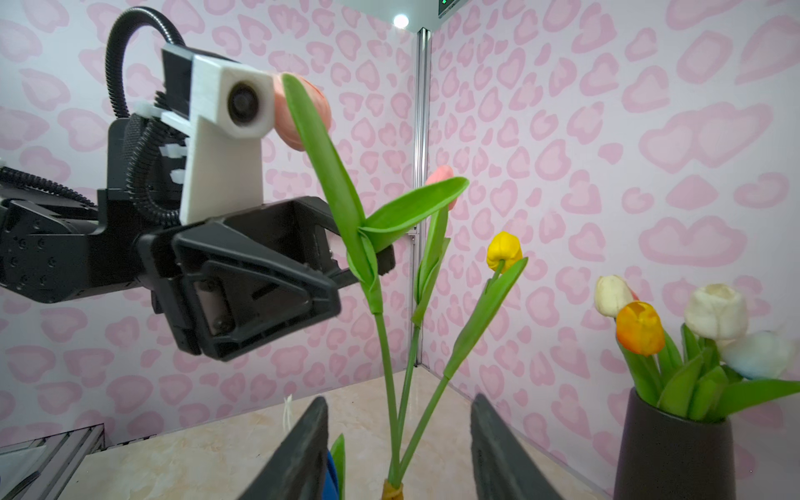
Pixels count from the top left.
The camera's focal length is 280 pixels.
Input: Would a line sliding down from the top of the photo reach the yellow tulip at [640, 330] before the black vase?
Output: yes
Input: If the screen darkens row by row starting at the bottom, which of the black vase or the yellow tulip at [640, 330] goes dark first?
Output: the black vase
Input: Should a stitched panorama frame go on the left or right edge to reveal more space on the side of the gripper opposite the black vase?
Output: left
